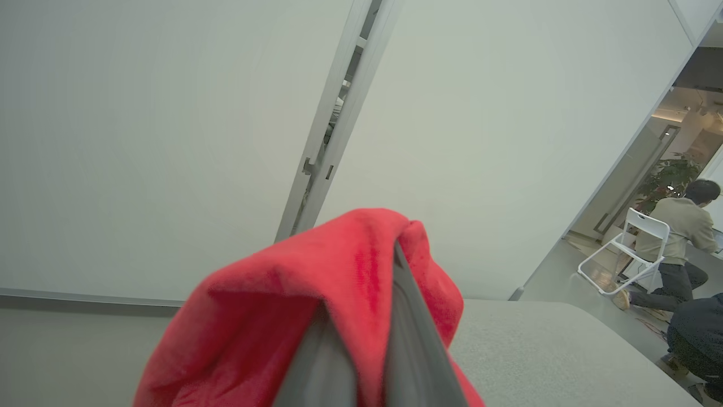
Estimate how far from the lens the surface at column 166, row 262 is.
59.8 cm

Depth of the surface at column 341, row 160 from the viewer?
62.1 cm

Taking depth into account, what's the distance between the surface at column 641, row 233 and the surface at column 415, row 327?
321.0 cm

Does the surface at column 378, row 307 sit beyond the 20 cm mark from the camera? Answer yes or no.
No

